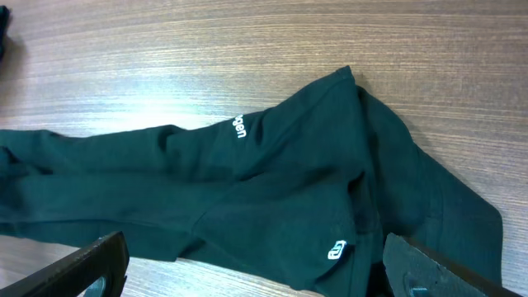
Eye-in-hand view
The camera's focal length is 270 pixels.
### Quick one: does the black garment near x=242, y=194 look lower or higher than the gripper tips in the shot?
higher

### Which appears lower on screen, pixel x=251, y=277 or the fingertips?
pixel x=251, y=277

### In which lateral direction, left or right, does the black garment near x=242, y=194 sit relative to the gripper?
left

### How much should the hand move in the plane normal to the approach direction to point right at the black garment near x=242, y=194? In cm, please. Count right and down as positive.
-1.9, 8.0

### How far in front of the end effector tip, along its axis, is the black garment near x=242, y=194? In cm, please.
14.9

